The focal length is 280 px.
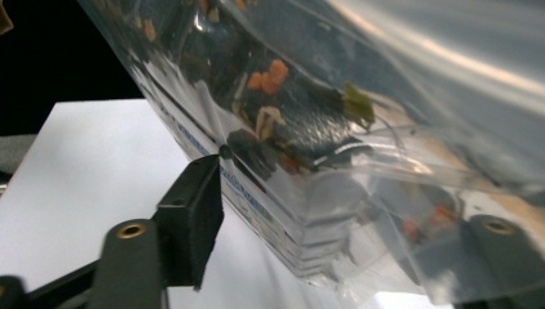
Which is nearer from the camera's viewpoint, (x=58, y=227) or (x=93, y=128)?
(x=58, y=227)

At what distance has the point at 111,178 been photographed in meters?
0.291

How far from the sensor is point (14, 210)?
0.248 meters

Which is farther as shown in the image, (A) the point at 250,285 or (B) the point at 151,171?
(B) the point at 151,171

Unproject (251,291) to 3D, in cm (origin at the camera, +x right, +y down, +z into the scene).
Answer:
(-1.6, 10.2, 20.7)

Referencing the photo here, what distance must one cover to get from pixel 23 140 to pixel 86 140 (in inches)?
54.28

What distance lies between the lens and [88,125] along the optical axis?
36.1 cm

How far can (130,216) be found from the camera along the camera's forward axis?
253mm

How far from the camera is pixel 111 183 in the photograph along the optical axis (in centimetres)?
28.5

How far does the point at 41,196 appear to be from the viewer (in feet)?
0.862

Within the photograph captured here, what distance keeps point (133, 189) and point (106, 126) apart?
13.4 cm

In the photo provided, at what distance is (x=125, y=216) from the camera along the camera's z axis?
25.3 cm

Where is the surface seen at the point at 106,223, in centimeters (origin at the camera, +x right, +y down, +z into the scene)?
(-14.7, 6.1, 24.7)

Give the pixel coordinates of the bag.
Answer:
(354, 129)

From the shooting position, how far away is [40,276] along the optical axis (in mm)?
204

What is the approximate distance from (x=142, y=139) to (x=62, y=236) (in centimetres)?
14.8

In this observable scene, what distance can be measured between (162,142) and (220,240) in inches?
6.73
